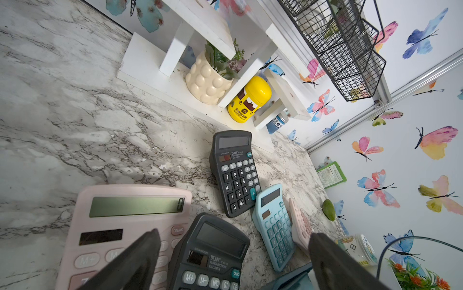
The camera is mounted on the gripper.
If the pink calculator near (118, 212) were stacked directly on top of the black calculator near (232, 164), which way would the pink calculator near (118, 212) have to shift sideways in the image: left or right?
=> Right
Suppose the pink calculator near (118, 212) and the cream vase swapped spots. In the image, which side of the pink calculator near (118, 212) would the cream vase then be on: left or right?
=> Left
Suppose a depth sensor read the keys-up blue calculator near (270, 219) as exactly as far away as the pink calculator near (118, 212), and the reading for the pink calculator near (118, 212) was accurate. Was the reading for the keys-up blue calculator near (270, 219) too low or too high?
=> Too low
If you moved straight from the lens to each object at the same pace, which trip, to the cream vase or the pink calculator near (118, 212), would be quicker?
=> The pink calculator
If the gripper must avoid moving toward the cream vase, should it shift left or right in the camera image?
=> Right
